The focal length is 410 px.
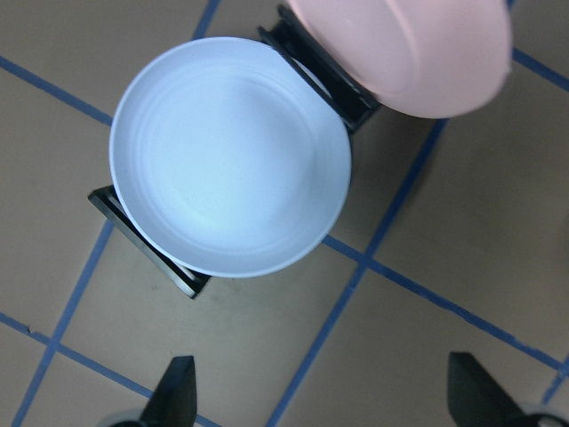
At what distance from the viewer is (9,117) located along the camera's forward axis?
1.300 ft

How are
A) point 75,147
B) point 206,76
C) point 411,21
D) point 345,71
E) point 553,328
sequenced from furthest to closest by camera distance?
point 553,328
point 75,147
point 206,76
point 345,71
point 411,21

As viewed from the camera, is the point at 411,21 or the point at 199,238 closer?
the point at 411,21

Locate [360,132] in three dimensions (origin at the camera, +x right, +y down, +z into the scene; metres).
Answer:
(0.071, -0.080, 0.400)

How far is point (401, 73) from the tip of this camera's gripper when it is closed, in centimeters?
21.7

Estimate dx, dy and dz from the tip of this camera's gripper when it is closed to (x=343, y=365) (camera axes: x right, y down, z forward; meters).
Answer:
(0.048, 0.101, 0.276)

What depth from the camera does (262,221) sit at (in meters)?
0.389

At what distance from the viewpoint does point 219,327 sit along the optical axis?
431mm

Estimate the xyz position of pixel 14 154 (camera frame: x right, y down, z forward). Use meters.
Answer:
(-0.266, -0.059, 0.401)

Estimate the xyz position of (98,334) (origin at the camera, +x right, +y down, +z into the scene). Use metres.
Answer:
(-0.198, 0.126, 0.433)

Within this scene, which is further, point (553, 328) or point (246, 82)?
point (553, 328)

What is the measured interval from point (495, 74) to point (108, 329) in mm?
417

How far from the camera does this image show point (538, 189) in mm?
407

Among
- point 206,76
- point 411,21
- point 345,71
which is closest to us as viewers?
point 411,21

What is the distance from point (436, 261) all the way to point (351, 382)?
0.512ft

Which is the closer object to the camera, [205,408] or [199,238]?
[199,238]

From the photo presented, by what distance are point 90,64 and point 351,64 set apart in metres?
0.247

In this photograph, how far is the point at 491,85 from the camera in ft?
0.845

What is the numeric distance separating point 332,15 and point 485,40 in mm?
116

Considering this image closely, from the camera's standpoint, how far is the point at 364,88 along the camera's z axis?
329mm

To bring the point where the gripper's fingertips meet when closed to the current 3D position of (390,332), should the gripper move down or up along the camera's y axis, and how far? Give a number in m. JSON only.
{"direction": "down", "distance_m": 0.065}

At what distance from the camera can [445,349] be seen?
1.421 ft

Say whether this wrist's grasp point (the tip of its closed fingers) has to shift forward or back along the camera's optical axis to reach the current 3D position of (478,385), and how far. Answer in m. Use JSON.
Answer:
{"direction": "back", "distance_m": 0.037}

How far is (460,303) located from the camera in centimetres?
42.5

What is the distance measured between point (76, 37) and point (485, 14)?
1.150 ft

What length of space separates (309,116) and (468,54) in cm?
15.3

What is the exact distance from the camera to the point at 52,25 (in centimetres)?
38.4
